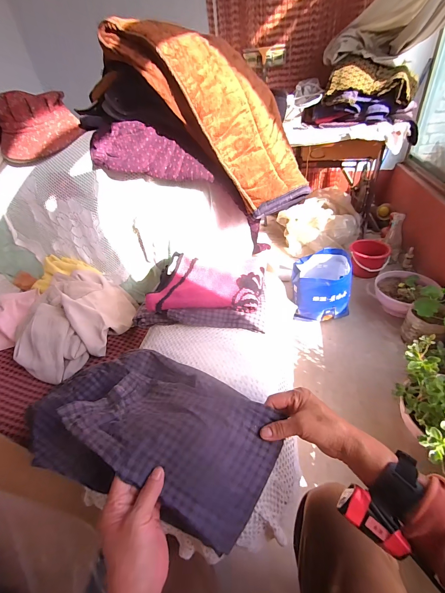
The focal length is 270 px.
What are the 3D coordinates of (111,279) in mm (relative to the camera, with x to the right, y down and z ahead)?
(-379, -57, 924)

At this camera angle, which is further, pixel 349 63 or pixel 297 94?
pixel 297 94

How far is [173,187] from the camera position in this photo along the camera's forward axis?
713 mm

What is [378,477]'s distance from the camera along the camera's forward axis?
31.3 centimetres

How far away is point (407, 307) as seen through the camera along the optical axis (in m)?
1.26

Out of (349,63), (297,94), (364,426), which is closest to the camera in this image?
(364,426)

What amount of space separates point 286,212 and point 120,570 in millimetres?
2182

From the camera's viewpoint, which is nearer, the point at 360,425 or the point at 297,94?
the point at 360,425

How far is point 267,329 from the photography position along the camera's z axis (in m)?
1.34

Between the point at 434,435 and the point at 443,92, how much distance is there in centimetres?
251.7

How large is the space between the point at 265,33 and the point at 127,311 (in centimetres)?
230.6

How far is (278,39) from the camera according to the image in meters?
1.95

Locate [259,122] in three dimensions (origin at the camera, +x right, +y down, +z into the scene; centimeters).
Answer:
(8.3, -39.3, 60.8)

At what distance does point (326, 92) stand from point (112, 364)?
192.3cm

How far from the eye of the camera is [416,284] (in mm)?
1346

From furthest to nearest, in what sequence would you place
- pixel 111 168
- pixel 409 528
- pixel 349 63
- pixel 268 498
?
pixel 349 63, pixel 111 168, pixel 268 498, pixel 409 528

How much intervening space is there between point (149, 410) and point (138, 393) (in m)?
0.05

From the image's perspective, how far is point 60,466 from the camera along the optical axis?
0.40m

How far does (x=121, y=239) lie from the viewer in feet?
2.72

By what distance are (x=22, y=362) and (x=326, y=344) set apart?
1.18m

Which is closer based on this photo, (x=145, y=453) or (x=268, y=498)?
(x=145, y=453)

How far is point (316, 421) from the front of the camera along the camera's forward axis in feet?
1.13

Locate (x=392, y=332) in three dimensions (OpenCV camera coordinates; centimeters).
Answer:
(83.5, 17.7, 132.6)
